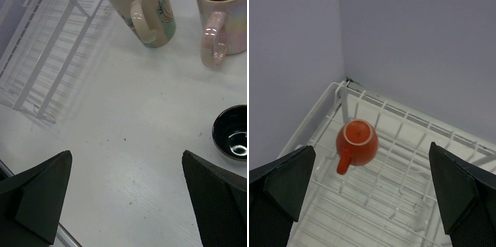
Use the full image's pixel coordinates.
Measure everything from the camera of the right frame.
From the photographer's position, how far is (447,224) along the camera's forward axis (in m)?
0.10

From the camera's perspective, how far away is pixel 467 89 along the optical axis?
462mm

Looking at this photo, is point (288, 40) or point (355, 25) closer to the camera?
point (288, 40)

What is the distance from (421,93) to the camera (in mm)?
553

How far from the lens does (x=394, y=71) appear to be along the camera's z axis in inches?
20.84

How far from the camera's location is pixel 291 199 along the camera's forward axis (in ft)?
0.38

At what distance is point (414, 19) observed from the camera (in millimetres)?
378

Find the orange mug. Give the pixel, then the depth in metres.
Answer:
(357, 142), 0.258 metres

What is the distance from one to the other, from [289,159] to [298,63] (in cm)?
30.0

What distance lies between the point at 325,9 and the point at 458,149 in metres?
0.47

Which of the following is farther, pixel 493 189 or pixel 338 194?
pixel 338 194

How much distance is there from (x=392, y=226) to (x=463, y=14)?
459 millimetres

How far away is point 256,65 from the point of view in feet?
0.93

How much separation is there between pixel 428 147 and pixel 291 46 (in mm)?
415

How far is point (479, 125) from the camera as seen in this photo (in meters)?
0.55

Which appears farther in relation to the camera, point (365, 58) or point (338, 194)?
point (365, 58)

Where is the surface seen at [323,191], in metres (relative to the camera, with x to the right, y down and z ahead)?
(-0.119, 0.166, 0.495)

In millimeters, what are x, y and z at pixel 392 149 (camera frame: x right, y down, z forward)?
(54, 70, 546)
